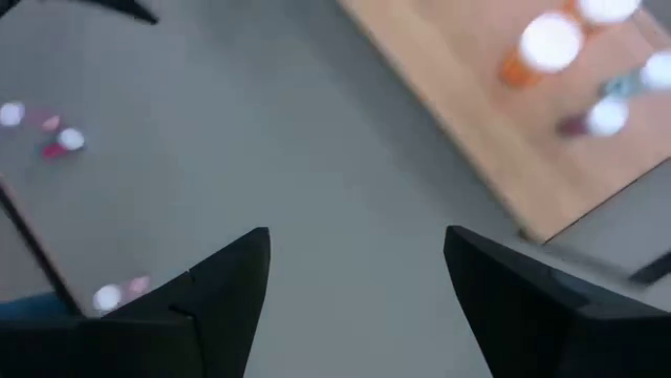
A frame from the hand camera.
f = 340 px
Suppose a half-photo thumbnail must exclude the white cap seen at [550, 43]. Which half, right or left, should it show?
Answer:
left
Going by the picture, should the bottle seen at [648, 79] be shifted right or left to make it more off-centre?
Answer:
right
